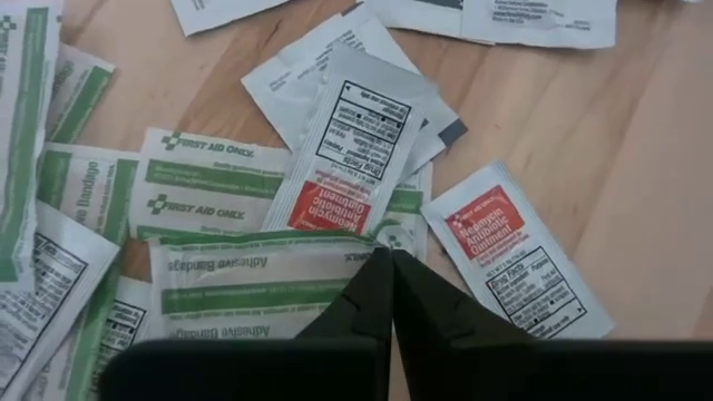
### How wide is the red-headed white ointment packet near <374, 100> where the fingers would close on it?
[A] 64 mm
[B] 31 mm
B

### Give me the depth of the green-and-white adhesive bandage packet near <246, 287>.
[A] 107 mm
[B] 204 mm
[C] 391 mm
A

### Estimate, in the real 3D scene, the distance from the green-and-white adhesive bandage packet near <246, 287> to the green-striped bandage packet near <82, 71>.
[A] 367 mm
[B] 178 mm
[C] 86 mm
C

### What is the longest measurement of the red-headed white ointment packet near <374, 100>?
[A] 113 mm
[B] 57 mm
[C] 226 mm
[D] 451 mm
B

